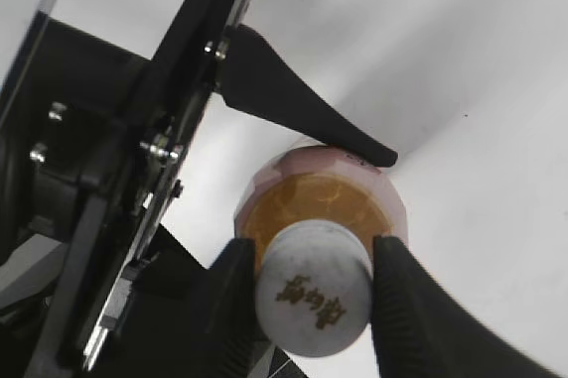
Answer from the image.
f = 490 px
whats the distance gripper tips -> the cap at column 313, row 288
~0.008 m.

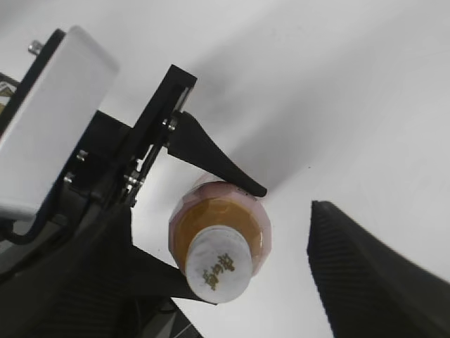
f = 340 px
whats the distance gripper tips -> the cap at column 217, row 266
~0.035 m.

